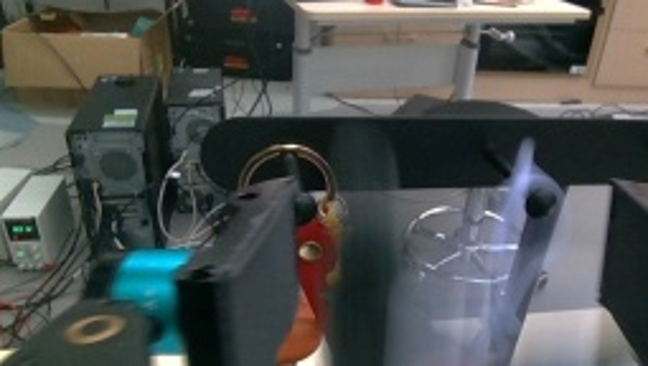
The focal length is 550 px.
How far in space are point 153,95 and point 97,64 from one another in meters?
0.823

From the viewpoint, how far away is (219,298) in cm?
7.0

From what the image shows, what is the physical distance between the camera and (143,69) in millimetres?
2251

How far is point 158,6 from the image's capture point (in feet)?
9.157

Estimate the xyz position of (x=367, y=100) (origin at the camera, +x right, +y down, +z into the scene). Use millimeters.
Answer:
(207, -384, 2582)

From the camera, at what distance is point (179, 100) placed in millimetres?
1567

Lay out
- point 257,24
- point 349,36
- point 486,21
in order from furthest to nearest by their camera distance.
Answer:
1. point 257,24
2. point 349,36
3. point 486,21

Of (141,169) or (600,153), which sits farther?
(141,169)

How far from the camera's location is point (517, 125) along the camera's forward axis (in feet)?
0.573

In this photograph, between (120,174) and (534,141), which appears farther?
(120,174)

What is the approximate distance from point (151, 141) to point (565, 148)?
4.355ft

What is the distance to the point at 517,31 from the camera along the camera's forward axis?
2.464 metres

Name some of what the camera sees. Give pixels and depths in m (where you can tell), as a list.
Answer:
- silver ring (471, 240)
- rack (534, 151): 0.177 m
- peg (540, 204)
- red key fob (316, 260): 0.181 m
- brass ring (290, 161)

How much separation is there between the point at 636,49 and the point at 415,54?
1426 mm

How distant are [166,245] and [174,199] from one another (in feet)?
0.478

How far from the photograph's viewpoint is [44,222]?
1.431m

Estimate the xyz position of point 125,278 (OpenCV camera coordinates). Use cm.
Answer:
(-2.6, 1.3, 7.8)

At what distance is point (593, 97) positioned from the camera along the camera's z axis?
2.613m
